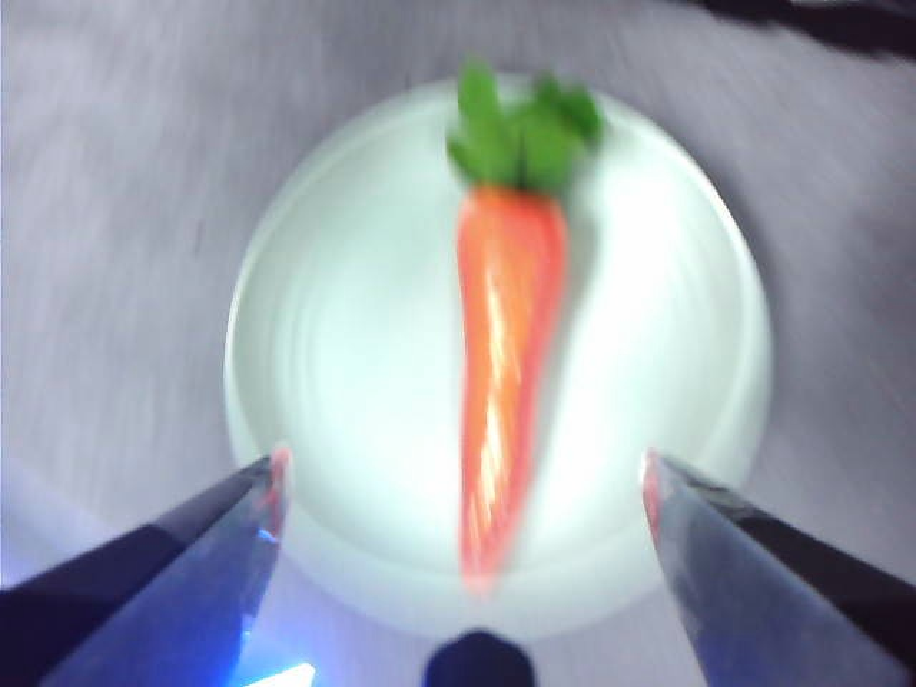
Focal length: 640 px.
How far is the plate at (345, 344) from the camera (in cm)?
26.0
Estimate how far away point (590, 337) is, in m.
0.248
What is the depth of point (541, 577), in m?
0.245
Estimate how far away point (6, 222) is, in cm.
34.8
